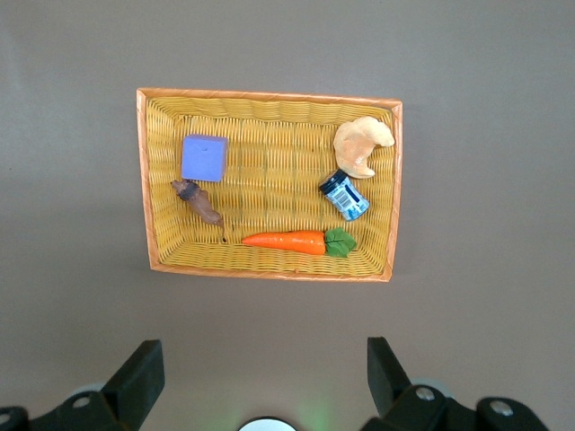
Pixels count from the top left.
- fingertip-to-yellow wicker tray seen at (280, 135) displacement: 0.0 inches right, 5.7 inches up and 16.8 inches forward
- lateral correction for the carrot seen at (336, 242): 3.6 inches right
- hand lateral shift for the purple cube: 4.5 inches left
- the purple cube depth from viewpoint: 20.5 inches
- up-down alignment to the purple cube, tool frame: 4.5 inches up
